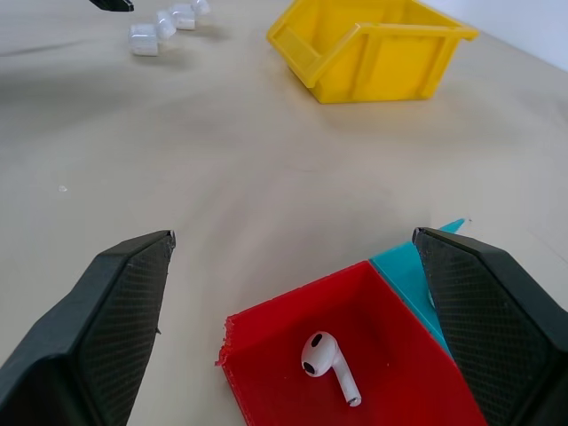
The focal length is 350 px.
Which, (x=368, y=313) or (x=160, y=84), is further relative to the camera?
(x=160, y=84)

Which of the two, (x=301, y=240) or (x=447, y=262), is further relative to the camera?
(x=301, y=240)

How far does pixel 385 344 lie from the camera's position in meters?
0.171

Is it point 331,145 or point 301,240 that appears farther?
point 331,145

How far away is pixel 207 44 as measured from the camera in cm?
42.5

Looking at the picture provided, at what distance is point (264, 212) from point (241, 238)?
0.090ft

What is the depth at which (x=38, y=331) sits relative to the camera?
0.057 metres

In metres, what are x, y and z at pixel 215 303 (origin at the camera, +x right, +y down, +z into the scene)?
(-0.032, 0.045, 0.178)

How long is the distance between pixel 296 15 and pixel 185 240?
30.6cm

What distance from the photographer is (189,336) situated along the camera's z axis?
0.163m

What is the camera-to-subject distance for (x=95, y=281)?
6.8 centimetres

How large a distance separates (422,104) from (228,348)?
0.345 meters

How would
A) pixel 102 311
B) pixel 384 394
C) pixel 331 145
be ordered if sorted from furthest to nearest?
pixel 331 145 > pixel 384 394 > pixel 102 311

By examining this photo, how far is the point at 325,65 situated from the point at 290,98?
4.9cm

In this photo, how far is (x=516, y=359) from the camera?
0.203ft

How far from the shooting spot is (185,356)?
0.156m

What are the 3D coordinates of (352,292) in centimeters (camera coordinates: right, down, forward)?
(3.9, 4.1, 18.3)

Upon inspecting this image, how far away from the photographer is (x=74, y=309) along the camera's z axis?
6.1 centimetres

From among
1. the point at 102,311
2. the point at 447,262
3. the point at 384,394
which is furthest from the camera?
the point at 384,394

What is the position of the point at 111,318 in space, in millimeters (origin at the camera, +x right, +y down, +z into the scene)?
(-31, 19, 64)

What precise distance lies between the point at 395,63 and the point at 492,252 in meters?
0.319

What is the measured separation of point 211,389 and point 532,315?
127mm

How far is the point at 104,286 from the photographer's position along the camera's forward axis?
6.6cm
